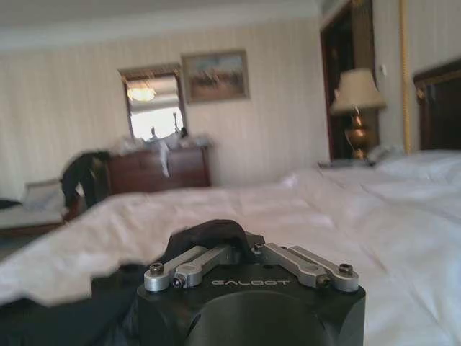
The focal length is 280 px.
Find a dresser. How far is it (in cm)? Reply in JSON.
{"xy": [135, 172], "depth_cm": 317.5}
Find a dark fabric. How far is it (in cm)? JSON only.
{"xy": [77, 173], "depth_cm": 282.4}
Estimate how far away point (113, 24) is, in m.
3.40
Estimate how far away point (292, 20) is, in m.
3.45
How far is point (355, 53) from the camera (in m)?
2.65
